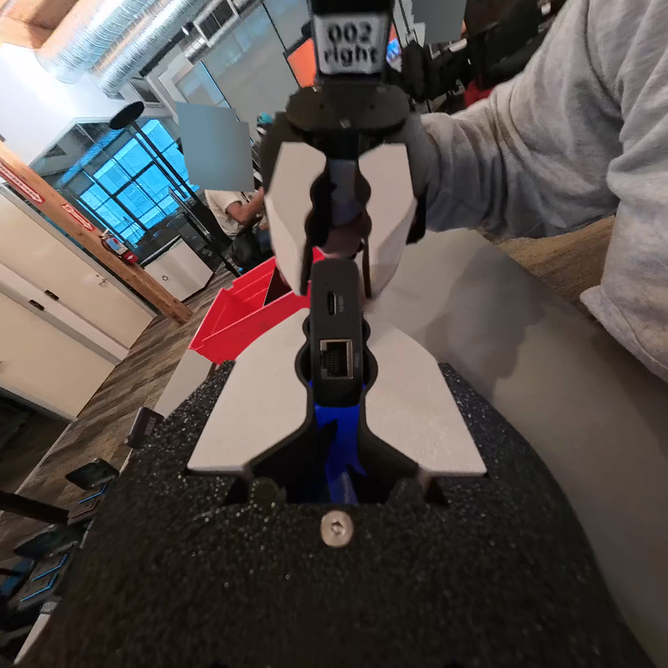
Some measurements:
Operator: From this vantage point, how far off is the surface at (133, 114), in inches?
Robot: Approx. 109.3 inches.
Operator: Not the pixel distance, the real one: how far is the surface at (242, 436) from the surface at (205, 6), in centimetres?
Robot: Approx. 701.0 centimetres.
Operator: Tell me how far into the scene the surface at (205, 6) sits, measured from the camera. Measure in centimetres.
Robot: Approx. 438.6 centimetres.
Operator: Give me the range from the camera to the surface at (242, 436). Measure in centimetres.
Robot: Approx. 7.0 centimetres.
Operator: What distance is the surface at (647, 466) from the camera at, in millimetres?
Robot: Approx. 184 millimetres.
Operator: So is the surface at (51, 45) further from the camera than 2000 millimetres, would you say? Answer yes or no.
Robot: Yes.
